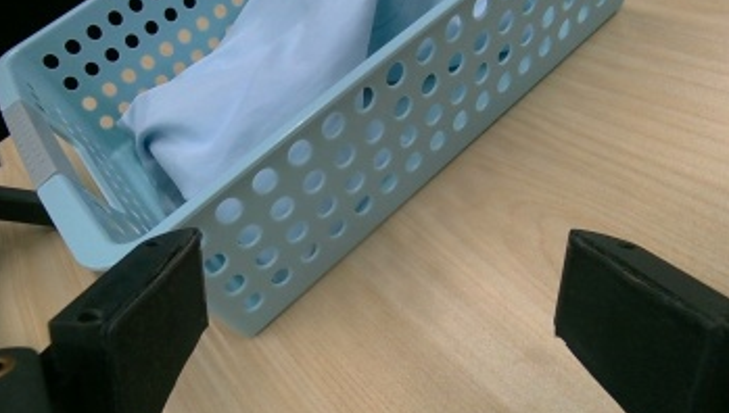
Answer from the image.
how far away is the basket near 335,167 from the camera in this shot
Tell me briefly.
Approximately 167 millimetres.
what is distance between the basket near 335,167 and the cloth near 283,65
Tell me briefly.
About 54 millimetres, straight-line.
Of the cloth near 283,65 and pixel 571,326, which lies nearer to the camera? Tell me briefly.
The closer one is pixel 571,326.
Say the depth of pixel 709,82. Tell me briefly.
Depth: 215 millimetres.
